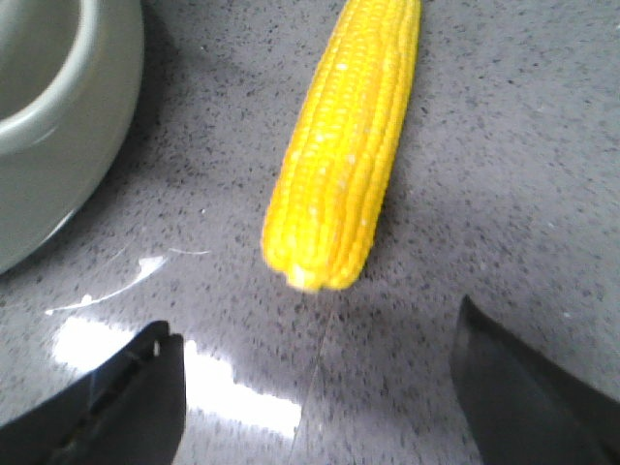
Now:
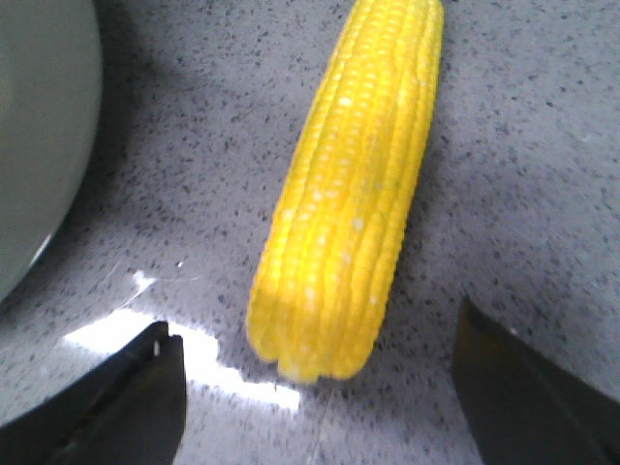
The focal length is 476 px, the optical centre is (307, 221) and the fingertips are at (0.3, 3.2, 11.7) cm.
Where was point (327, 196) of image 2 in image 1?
[327, 137]
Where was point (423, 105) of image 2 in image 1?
[404, 72]
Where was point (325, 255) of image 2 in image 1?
[325, 182]
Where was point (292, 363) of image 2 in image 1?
[298, 269]
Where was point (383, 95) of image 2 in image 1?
[371, 61]
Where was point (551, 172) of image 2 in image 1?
[513, 136]
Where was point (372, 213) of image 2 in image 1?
[362, 152]
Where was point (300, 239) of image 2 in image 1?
[305, 171]
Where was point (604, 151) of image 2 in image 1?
[556, 119]
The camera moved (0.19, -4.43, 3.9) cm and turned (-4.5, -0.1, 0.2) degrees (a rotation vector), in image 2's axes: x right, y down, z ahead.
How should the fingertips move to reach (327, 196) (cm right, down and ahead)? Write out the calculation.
In image 1: (327, 137)
Lens distortion: small
With the camera's turn undone = (327, 137) rotated by (4.5, 0.1, -0.2) degrees = (328, 98)
Disparity in y = 98 - 196 = -98 px
Pixels from centre = 98 - 221 = -123 px
Depth = (focal length * move down - pixels from centre * move ahead) / disparity = (476 * (-4.43) - (-123) * 3.9) / (-98) = (-2108.68 - (-479.7)) / (-98) = -1628.98 / (-98) = 16.6 cm
Right of the camera = (x - centre x) * depth / focal length = (327 - 307) * 16.6 / 476 = 0.7 cm
Down from the camera = (y - centre y) * depth / focal length = (196 - 221) * 16.6 / 476 = -0.9 cm
Offset = (right, down, depth) - fingertips = (0.7, -0.9, 16.6) - (0.3, 3.2, 11.7) = (0.4, -4.1, 4.9) cm
Between the fingers? no
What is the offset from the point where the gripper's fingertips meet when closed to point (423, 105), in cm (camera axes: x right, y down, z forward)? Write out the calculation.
In image 1: (404, 72)
Lens distortion: small
With the camera's turn undone = (404, 72) rotated by (4.5, 0.1, -0.2) degrees = (407, 29)
Disparity in y = 29 - 105 = -76 px
Pixels from centre = 29 - 221 = -192 px
Depth = (focal length * move down - pixels from centre * move ahead) / disparity = (476 * (-4.43) - (-192) * 3.9) / (-76) = (-2108.68 - (-748.8)) / (-76) = -1359.88 / (-76) = 17.9 cm
Right of the camera = (x - centre x) * depth / focal length = (423 - 307) * 17.9 / 476 = 4.4 cm
Down from the camera = (y - centre y) * depth / focal length = (105 - 221) * 17.9 / 476 = -4.4 cm
Offset = (right, down, depth) - fingertips = (4.4, -4.4, 17.9) - (0.3, 3.2, 11.7) = (4.1, -7.6, 6.2) cm
Between the fingers? no
